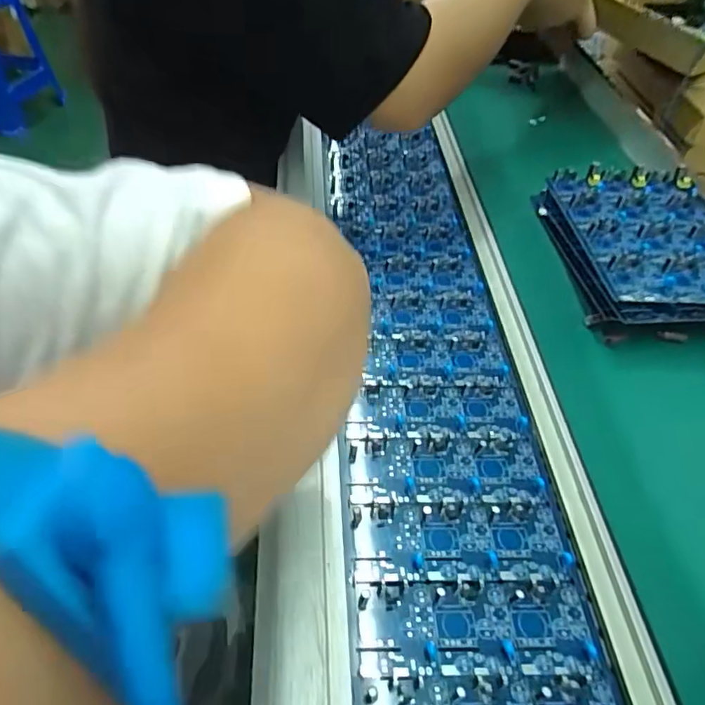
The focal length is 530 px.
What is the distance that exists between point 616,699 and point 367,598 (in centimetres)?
13.5

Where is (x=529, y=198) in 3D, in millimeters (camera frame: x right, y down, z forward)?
(181, -158, 578)

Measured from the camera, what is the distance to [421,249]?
1.712ft

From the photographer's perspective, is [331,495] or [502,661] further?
[331,495]

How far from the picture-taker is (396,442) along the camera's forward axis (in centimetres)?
37.0

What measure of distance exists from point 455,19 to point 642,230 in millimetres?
235

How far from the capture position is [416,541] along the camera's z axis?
0.321 meters

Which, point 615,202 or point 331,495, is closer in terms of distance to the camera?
point 331,495

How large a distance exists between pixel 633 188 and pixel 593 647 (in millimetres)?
415

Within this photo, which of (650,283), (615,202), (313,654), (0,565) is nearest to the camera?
(0,565)

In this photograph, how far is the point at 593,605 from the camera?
1.004 feet

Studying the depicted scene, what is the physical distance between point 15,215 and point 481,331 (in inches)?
14.11

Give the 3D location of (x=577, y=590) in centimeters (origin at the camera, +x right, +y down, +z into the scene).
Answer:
(13.0, 13.9, 30.9)

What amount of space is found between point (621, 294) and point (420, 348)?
0.152 meters

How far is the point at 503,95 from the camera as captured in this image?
0.732m

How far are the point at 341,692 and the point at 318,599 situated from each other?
4.6 centimetres

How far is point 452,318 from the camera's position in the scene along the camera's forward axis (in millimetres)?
460

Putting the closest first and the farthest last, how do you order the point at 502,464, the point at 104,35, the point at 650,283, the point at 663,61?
the point at 502,464, the point at 650,283, the point at 663,61, the point at 104,35

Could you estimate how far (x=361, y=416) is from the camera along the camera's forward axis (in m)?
0.384

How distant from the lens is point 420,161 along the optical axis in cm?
63.5

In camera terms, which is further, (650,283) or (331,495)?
(650,283)

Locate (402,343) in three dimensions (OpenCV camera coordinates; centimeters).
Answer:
(3.9, -0.6, 43.3)

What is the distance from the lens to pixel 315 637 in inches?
10.50
